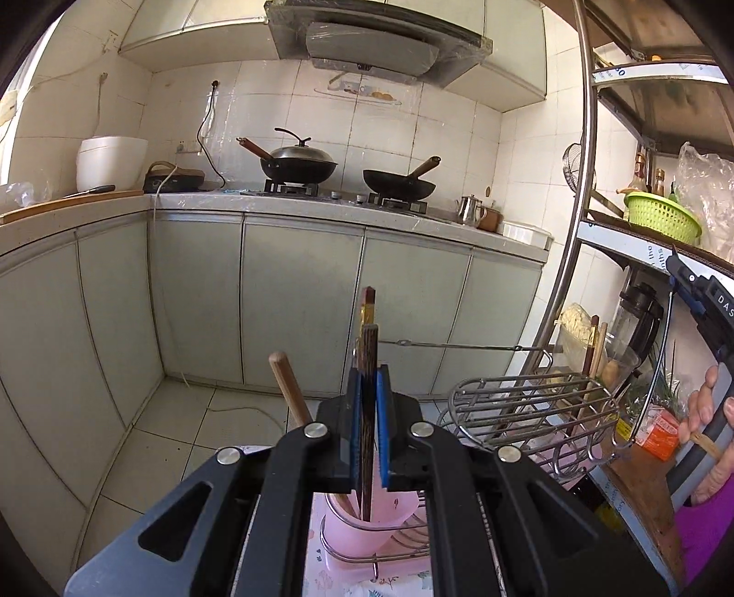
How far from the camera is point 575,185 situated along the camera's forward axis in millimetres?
482

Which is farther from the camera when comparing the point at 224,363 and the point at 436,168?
the point at 436,168

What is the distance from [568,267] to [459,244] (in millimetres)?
472

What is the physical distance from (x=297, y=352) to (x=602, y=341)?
0.954 metres

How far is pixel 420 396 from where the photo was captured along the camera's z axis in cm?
119.6

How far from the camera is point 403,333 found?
104.7cm

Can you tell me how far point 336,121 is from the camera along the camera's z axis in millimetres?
1206

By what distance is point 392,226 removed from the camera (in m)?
0.884

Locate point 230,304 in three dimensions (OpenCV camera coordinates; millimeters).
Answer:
(-477, 7, 902)

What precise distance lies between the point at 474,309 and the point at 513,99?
1.142 metres

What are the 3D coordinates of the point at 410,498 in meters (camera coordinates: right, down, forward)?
(0.028, 0.129, 0.153)

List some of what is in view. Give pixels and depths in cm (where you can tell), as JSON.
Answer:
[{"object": "wire dish rack", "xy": [527, 408]}, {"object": "pink cup", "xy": [367, 528], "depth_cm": 13.3}, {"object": "light wooden handle", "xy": [289, 390]}]

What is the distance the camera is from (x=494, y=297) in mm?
1052

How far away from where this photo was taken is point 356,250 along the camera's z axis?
904 millimetres

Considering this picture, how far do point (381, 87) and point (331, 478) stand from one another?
5.253ft

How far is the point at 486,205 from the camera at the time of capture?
1283mm

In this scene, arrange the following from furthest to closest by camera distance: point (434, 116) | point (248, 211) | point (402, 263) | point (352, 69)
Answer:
point (434, 116) > point (352, 69) > point (402, 263) > point (248, 211)

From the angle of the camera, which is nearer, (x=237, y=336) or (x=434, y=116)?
(x=237, y=336)
